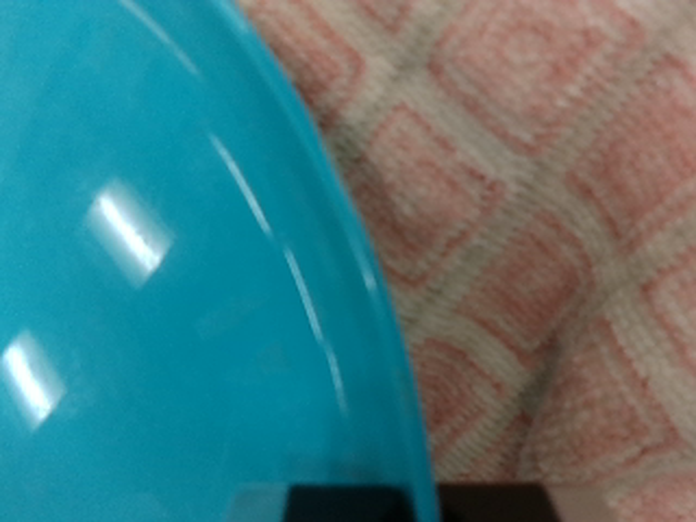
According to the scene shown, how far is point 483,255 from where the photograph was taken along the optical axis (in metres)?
0.088

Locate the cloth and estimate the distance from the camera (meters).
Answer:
[544,196], 0.084 meters

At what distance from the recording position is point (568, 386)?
3.45 inches

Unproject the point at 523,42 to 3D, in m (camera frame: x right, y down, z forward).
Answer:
(0.019, -0.025, 0.077)

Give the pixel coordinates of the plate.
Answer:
(153, 262)

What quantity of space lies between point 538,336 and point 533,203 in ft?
0.059

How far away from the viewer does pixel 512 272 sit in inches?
3.47

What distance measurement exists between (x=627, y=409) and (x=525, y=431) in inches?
0.55

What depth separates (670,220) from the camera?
0.080 m

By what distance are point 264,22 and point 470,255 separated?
0.041 metres

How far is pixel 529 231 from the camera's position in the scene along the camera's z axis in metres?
0.086

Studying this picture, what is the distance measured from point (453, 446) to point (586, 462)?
0.058 ft

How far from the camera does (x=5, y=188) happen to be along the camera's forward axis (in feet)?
0.312

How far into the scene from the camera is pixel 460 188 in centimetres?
8.5

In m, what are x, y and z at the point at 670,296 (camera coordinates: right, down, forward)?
(0.038, 0.004, 0.081)

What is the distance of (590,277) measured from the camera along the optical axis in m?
0.085
